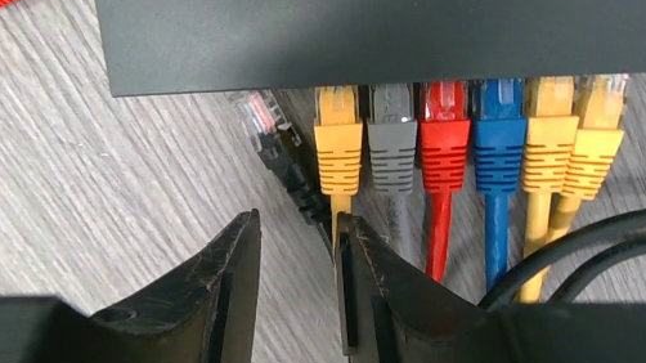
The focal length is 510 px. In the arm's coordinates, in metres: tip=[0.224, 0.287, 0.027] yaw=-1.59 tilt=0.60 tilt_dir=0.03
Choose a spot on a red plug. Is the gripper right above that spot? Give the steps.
Red plug: pixel (445, 125)
Spot straight below the gripper: (300, 219)
Error right in the picture ~ 0.039 m
Error up in the picture ~ 0.031 m
Picture right, in the arm's axes = (cos(yaw), sin(yaw)) = (cos(-1.59), sin(-1.59)) = (-0.019, -1.000)
Picture up, in the arm's axes = (-sin(yaw), cos(yaw)) = (1.000, -0.019)
Move = error right * picture right + error up * picture up = 0.039 * (-0.019, -1.000) + 0.031 * (1.000, -0.019) = (0.030, -0.040) m
New position = tip + move = (0.224, 0.287) + (0.030, -0.040) = (0.254, 0.247) m
Distance to move = sqrt(0.030**2 + (-0.040)**2) = 0.050 m
Lined up (within 0.02 m)? 0.050 >= 0.02, so no
